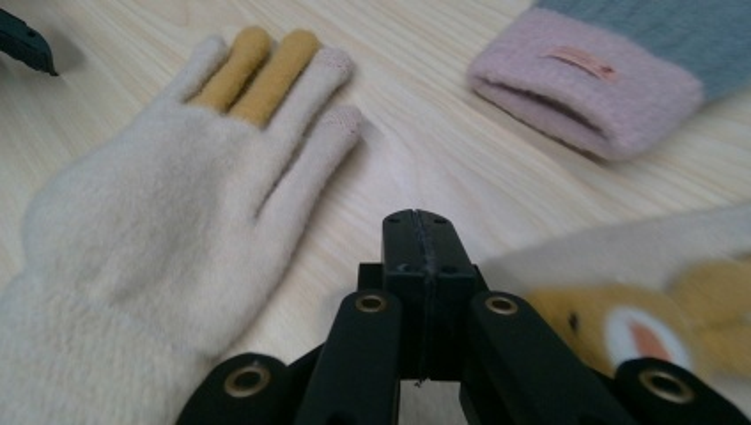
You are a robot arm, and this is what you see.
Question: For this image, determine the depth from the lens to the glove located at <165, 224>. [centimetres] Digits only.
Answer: 14.0

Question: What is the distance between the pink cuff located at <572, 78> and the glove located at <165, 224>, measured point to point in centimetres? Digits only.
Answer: 16.4

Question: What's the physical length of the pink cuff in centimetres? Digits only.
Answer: 7.8

